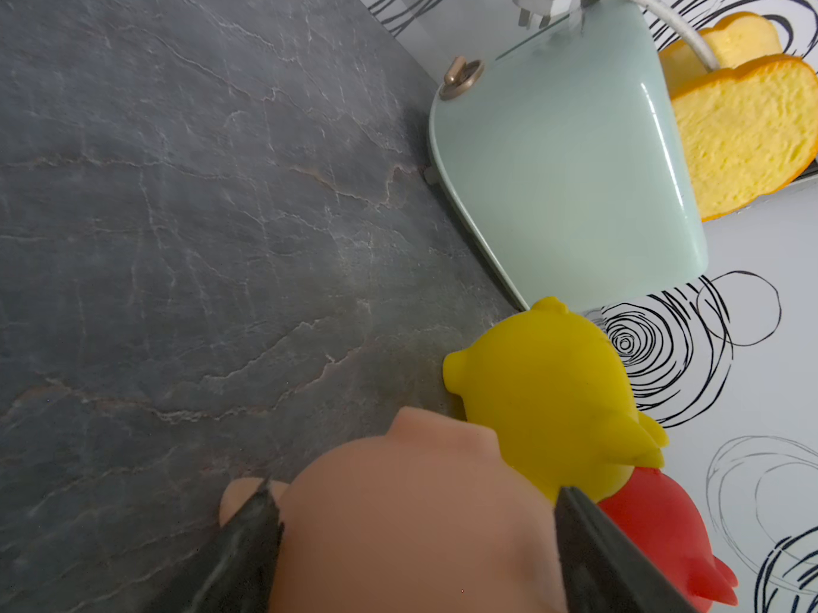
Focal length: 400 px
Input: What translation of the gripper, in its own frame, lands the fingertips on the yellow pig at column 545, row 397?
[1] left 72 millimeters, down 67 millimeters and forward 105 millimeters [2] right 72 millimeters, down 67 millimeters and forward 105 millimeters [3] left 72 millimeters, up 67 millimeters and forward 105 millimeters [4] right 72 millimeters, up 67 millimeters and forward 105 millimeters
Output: 2
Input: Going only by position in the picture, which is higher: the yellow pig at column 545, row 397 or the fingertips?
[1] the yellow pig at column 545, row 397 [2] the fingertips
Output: 1
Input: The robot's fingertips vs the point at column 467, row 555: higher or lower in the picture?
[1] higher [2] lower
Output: 1
